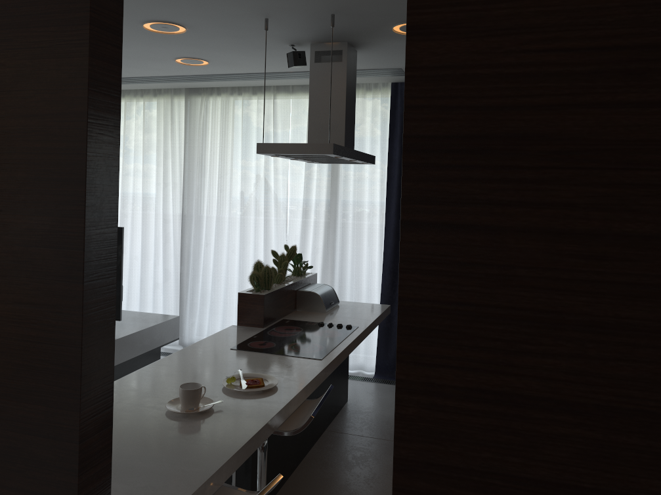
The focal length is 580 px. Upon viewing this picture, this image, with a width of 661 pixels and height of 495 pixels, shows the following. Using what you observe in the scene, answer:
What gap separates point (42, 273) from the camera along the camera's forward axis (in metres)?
1.24

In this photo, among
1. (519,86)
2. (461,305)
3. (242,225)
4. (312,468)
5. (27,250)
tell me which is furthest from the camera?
(242,225)

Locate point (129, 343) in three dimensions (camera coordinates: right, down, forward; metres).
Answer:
(-1.48, 0.70, 4.35)

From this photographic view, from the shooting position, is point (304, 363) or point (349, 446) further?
point (349, 446)

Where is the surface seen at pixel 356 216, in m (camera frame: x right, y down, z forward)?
(0.23, -0.27, 5.11)

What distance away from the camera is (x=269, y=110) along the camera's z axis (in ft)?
17.3

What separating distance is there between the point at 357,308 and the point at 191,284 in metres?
2.07

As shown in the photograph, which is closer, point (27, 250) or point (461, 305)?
point (461, 305)

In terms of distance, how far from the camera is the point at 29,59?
3.95 feet

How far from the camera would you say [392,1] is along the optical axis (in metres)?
2.77

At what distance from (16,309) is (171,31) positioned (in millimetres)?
2599

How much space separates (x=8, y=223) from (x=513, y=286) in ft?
3.43

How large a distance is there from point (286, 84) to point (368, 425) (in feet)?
9.62

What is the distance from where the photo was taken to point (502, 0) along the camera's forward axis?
92 centimetres

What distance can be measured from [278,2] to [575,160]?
2301 millimetres

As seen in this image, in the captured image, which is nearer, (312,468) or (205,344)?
(205,344)

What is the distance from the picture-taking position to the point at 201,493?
1.71 meters

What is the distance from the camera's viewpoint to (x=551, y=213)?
3.06 feet

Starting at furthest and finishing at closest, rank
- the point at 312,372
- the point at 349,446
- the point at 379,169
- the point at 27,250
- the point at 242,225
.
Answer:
the point at 242,225 → the point at 379,169 → the point at 349,446 → the point at 312,372 → the point at 27,250

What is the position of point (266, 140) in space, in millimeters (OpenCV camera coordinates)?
(-595, -988, 5294)

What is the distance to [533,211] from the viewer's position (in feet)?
3.09

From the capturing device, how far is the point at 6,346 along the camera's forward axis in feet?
4.20

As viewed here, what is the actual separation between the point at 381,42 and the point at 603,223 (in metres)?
2.94
